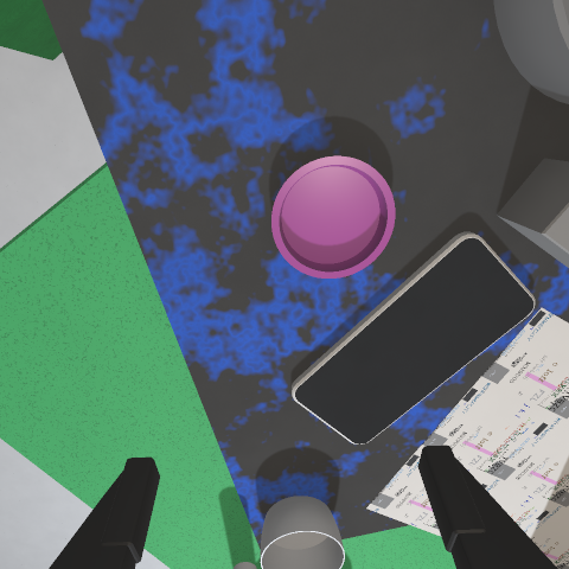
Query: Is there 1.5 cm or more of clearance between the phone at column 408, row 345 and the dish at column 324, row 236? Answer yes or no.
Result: Yes.
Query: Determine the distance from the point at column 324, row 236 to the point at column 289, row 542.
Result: 26.5 cm.
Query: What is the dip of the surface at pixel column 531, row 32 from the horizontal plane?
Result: 89 deg.
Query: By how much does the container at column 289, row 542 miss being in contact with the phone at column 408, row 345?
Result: 6.5 cm.
